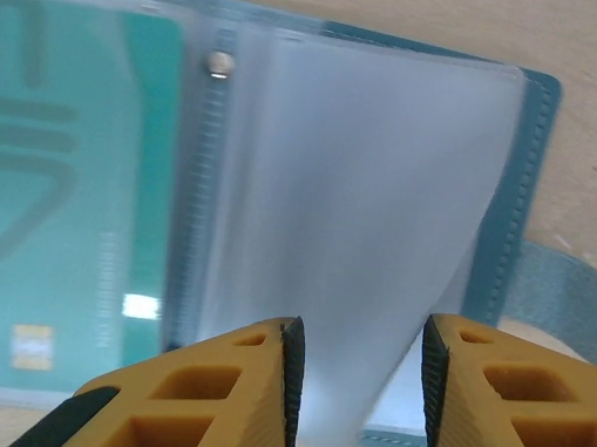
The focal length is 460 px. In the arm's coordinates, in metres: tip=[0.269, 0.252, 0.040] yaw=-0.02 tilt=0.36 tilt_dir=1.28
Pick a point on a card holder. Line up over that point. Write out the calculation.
Card holder: at (516, 185)
Where the gripper would land: (362, 328)
Offset right in the image ≈ 0.038 m
Offset up in the image ≈ 0.028 m
Image right, in the arm's axes = (cos(yaw), sin(yaw)) = (cos(-0.02), sin(-0.02)) = (1.000, -0.020)
Image up, in the arm's axes = (-sin(yaw), cos(yaw)) = (0.020, 1.000)
Move = offset right · image right + offset up · image up = 0.038 · (1.000, -0.020) + 0.028 · (0.020, 1.000) = (0.039, 0.027) m
Target = tip + move = (0.269, 0.252) + (0.039, 0.027) = (0.308, 0.279) m
Distance to move = √(0.039² + 0.027²) = 0.047 m
Lined up already (within 0.02 m)? 0.047 ≥ 0.02, so no
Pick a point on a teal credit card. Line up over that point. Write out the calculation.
Teal credit card: at (82, 185)
Where the gripper would land: (362, 328)
Offset right in the image ≈ -0.060 m
Offset up in the image ≈ 0.030 m
Image right, in the arm's axes = (cos(yaw), sin(yaw)) = (cos(-0.02), sin(-0.02)) = (1.000, -0.020)
Image up, in the arm's axes = (-sin(yaw), cos(yaw)) = (0.020, 1.000)
Move = offset right · image right + offset up · image up = -0.060 · (1.000, -0.020) + 0.030 · (0.020, 1.000) = (-0.059, 0.031) m
Target = tip + move = (0.269, 0.252) + (-0.059, 0.031) = (0.210, 0.283) m
Distance to move = √((-0.059)² + 0.031²) = 0.067 m
Lined up already (within 0.02 m)? 0.067 ≥ 0.02, so no
